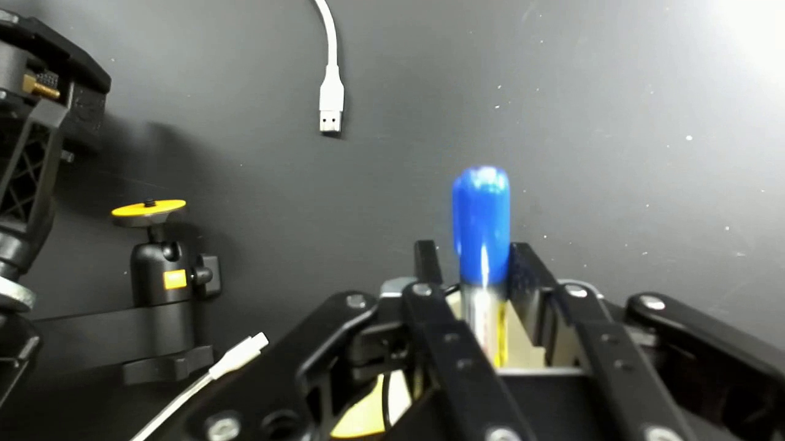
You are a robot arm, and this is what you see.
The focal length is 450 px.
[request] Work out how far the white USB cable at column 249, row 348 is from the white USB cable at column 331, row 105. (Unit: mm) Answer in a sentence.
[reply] distance from the white USB cable at column 249, row 348 to the white USB cable at column 331, row 105 is roughly 148 mm
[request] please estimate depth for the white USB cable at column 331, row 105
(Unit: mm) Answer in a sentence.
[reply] The white USB cable at column 331, row 105 has a depth from the camera of 269 mm.
